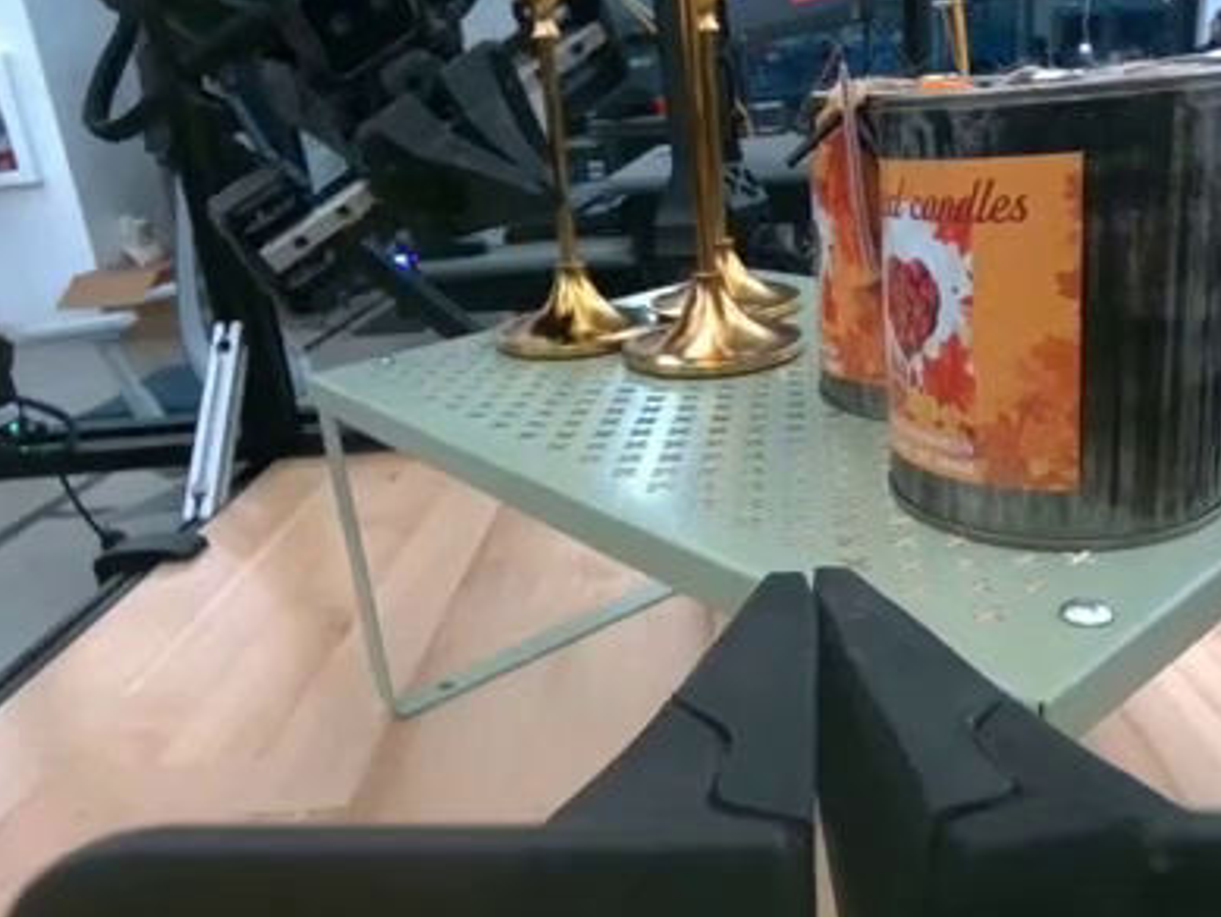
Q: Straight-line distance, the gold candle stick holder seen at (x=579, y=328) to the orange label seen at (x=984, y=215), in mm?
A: ~244 mm
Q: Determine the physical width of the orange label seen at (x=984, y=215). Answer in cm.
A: ~3.6 cm
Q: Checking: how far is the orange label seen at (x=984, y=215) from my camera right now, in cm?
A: ~17.1 cm
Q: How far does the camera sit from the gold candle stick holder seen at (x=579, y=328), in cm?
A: ~39.4 cm
